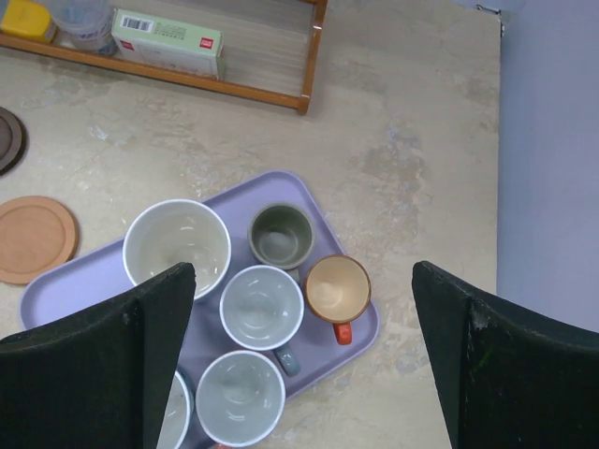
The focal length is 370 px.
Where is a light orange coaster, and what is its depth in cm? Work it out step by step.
Pixel: (38, 228)
Edges: (39, 196), (39, 274)
Apparent size = 274 − 196 = 78 px
Actual size ≈ 8.0 cm
Depth = focal length × actual size / apparent size = 370 × 8.0 / 78 = 37.9 cm
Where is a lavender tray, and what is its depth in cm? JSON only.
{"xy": [54, 295], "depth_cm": 35.5}
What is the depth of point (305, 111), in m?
0.436
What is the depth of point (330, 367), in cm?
38.0
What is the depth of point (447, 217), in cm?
45.3
